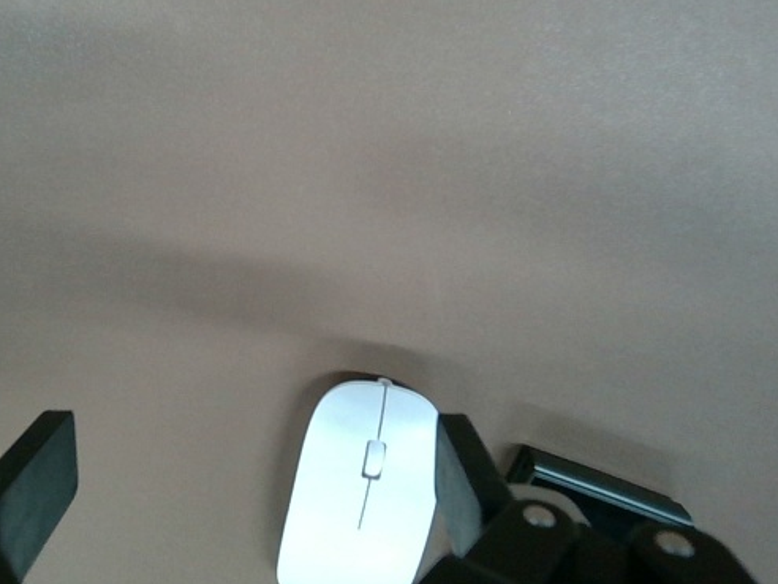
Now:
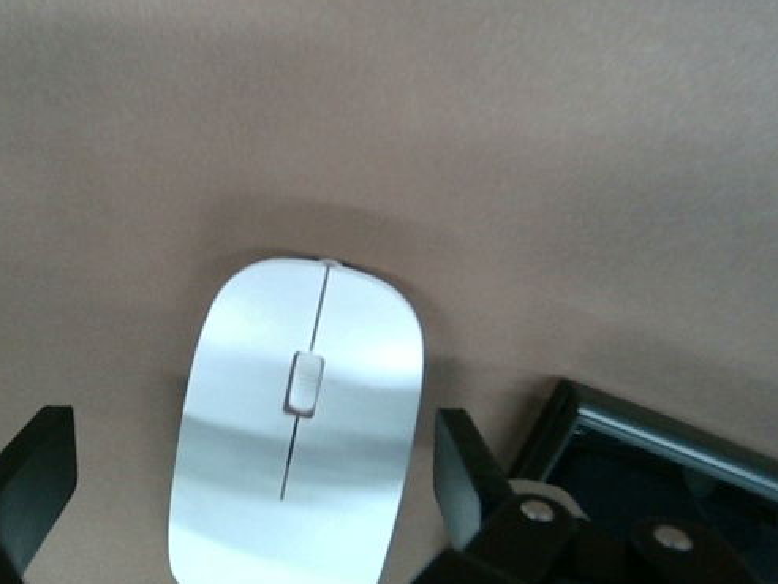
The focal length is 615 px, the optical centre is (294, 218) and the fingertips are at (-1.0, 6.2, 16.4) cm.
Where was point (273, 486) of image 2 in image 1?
[353, 521]
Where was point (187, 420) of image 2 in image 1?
[298, 484]
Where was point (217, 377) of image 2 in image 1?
[318, 458]
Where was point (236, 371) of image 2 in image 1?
[330, 453]
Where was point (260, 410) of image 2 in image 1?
[346, 476]
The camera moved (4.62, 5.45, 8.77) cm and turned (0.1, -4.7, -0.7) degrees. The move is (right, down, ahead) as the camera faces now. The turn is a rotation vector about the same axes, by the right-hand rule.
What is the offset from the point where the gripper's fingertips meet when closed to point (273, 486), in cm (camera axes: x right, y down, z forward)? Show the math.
In image 1: (353, 521)
Lens distortion: small
With the camera's turn undone = (353, 521) rotated by (-0.1, 4.7, 0.7) degrees = (401, 527)
Parallax in x = 401 - 273 = 128 px
Pixels from centre = 401 - 294 = 107 px
Depth = (focal length * move right - pixels from centre * move ahead) / parallax = (615 * 4.62 - 107 * 8.77) / 128 = (2841.3 - 938.39) / 128 = 1902.91 / 128 = 14.9 cm
Right of the camera = (x - centre x) * depth / focal length = (273 - 294) * 14.9 / 615 = -0.5 cm
Down from the camera = (y - centre y) * depth / focal length = (486 - 218) * 14.9 / 615 = 6.5 cm
Offset = (right, down, depth) - fingertips = (-0.5, 6.5, 14.9) - (-1.0, 6.2, 16.4) = (0.5, 0.3, -1.5) cm
Between the fingers? yes
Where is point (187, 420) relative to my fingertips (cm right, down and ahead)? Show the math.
In image 1: (298, 484)
Lens distortion: small
With the camera's turn undone = (298, 484) rotated by (-0.1, 4.7, 0.7) degrees = (345, 487)
Parallax in x = 345 - 187 = 158 px
Pixels from centre = 345 - 294 = 51 px
Depth = (focal length * move right - pixels from centre * move ahead) / parallax = (615 * 4.62 - 51 * 8.77) / 158 = (2841.3 - 447.27) / 158 = 2394.03 / 158 = 15.2 cm
Right of the camera = (x - centre x) * depth / focal length = (187 - 294) * 15.2 / 615 = -2.6 cm
Down from the camera = (y - centre y) * depth / focal length = (420 - 218) * 15.2 / 615 = 5.0 cm
Offset = (right, down, depth) - fingertips = (-2.6, 5.0, 15.2) - (-1.0, 6.2, 16.4) = (-1.6, -1.2, -1.2) cm
Between the fingers? maybe
